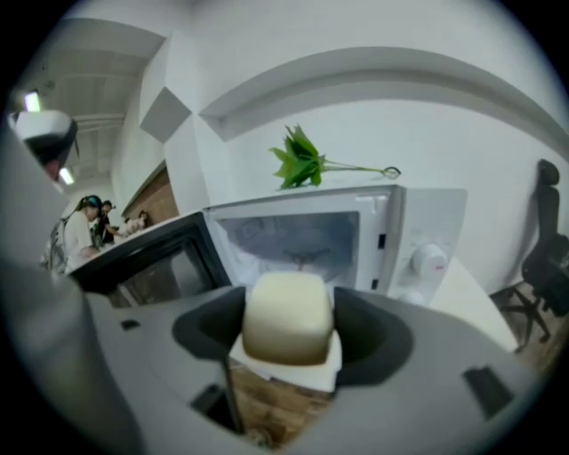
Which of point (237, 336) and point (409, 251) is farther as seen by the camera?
point (409, 251)

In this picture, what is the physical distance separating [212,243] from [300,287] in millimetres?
262

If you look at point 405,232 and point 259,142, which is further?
point 259,142

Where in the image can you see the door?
[152, 262]

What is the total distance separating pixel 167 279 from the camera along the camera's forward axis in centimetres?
20.2

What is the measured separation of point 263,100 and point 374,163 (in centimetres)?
59.7

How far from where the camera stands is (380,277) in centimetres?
16.3

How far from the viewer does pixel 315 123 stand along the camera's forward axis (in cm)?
48.9

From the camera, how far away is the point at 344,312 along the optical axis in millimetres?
70

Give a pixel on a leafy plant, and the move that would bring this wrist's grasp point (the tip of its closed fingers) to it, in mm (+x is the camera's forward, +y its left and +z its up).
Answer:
(298,160), offset (119, -28, 169)

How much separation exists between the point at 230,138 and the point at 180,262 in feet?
2.360

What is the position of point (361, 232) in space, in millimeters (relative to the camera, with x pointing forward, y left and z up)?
(160, -97, -10)

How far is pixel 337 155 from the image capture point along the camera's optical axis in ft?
1.654

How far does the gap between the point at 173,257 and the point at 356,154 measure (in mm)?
669

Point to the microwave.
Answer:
(427, 233)

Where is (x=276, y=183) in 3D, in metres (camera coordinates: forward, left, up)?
(0.647, 0.048, 0.206)

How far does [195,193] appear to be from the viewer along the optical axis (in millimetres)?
641

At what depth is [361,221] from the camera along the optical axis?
15.6 centimetres

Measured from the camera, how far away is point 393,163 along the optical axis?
1.406 ft

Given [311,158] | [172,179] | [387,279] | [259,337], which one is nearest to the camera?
[259,337]
